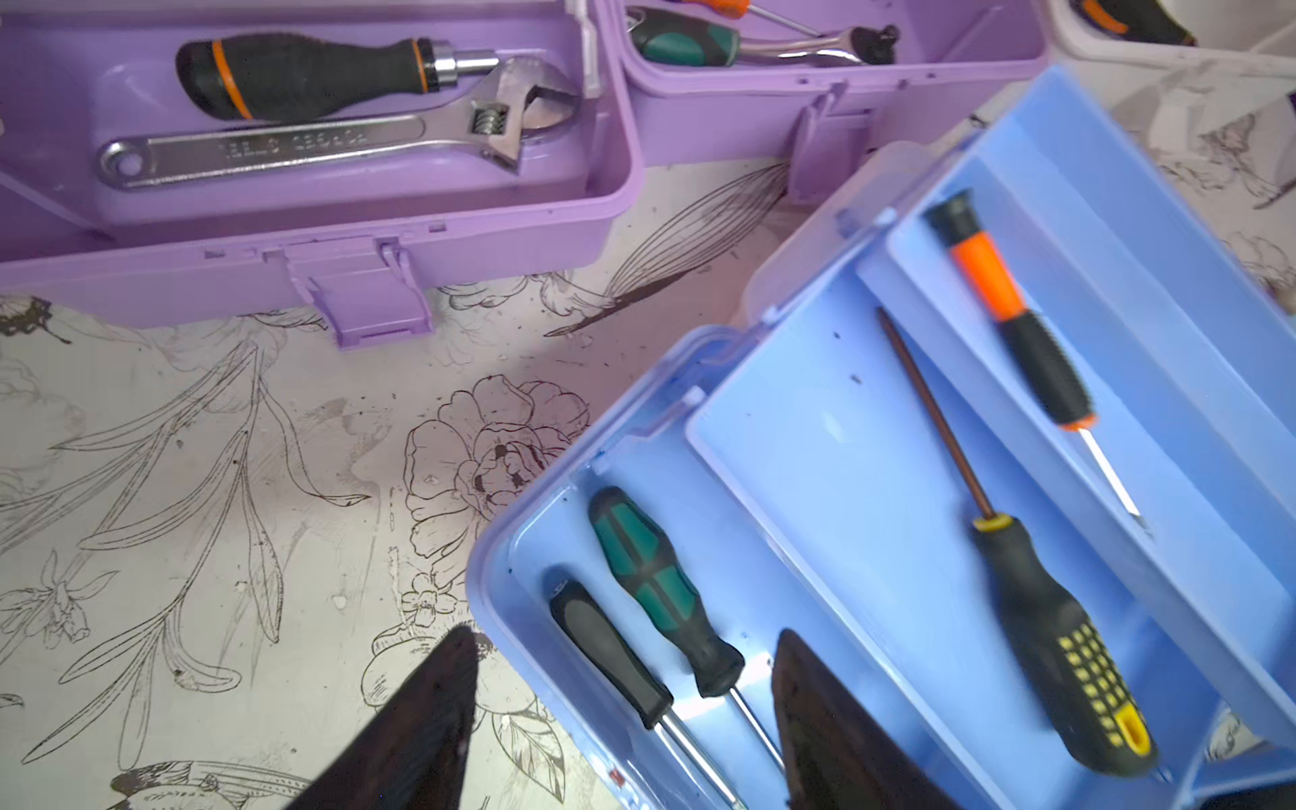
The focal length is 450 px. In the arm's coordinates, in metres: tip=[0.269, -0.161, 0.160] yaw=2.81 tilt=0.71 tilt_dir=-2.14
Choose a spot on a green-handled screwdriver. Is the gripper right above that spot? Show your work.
Green-handled screwdriver: at (652, 582)
Spot straight below the gripper: (574, 564)
Offset right in the picture ~ 0.033 m
Offset up in the picture ~ -0.004 m
Picture right, in the arm's axes = (cos(yaw), sin(yaw)) = (cos(2.81), sin(2.81)) = (-0.946, 0.326)
Picture up, in the arm's axes = (-sin(yaw), cos(yaw)) = (-0.326, -0.946)
Move = offset right * picture right + offset up * picture up = 0.033 * (-0.946, 0.326) + (-0.004) * (-0.326, -0.946) = (-0.030, 0.015) m
New position = tip + move = (0.269, -0.161) + (-0.030, 0.015) = (0.239, -0.146) m
Distance to move = sqrt((-0.030)**2 + 0.015**2) = 0.034 m
Lined up (within 0.02 m)? 0.034 >= 0.02, so no
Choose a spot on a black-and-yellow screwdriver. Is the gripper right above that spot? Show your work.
Black-and-yellow screwdriver: at (1051, 630)
Spot straight below the gripper: (574, 564)
Offset right in the picture ~ 0.174 m
Offset up in the picture ~ -0.016 m
Picture right, in the arm's axes = (cos(yaw), sin(yaw)) = (cos(2.81), sin(2.81)) = (-0.946, 0.326)
Picture up, in the arm's axes = (-sin(yaw), cos(yaw)) = (-0.326, -0.946)
Move = offset right * picture right + offset up * picture up = 0.174 * (-0.946, 0.326) + (-0.016) * (-0.326, -0.946) = (-0.159, 0.072) m
New position = tip + move = (0.269, -0.161) + (-0.159, 0.072) = (0.110, -0.089) m
Distance to move = sqrt((-0.159)**2 + 0.072**2) = 0.175 m
Lined up (within 0.02 m)? 0.175 >= 0.02, so no
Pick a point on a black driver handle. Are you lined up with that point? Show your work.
Black driver handle: at (308, 74)
Spot straight below the gripper: (574, 564)
Offset right in the picture ~ -0.143 m
Offset up in the picture ~ 0.230 m
Picture right, in the arm's axes = (cos(yaw), sin(yaw)) = (cos(2.81), sin(2.81)) = (-0.946, 0.326)
Picture up, in the arm's axes = (-sin(yaw), cos(yaw)) = (-0.326, -0.946)
Move = offset right * picture right + offset up * picture up = -0.143 * (-0.946, 0.326) + 0.230 * (-0.326, -0.946) = (0.060, -0.264) m
New position = tip + move = (0.269, -0.161) + (0.060, -0.264) = (0.329, -0.425) m
Distance to move = sqrt(0.060**2 + (-0.264)**2) = 0.271 m
Lined up (within 0.02 m)? 0.271 >= 0.02, so no
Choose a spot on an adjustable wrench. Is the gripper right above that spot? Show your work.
Adjustable wrench: at (316, 144)
Spot straight below the gripper: (574, 564)
Offset right in the picture ~ -0.146 m
Offset up in the picture ~ 0.210 m
Picture right, in the arm's axes = (cos(yaw), sin(yaw)) = (cos(2.81), sin(2.81)) = (-0.946, 0.326)
Picture up, in the arm's axes = (-sin(yaw), cos(yaw)) = (-0.326, -0.946)
Move = offset right * picture right + offset up * picture up = -0.146 * (-0.946, 0.326) + 0.210 * (-0.326, -0.946) = (0.070, -0.246) m
New position = tip + move = (0.269, -0.161) + (0.070, -0.246) = (0.339, -0.407) m
Distance to move = sqrt(0.070**2 + (-0.246)**2) = 0.256 m
Lined up (within 0.02 m)? 0.256 >= 0.02, so no
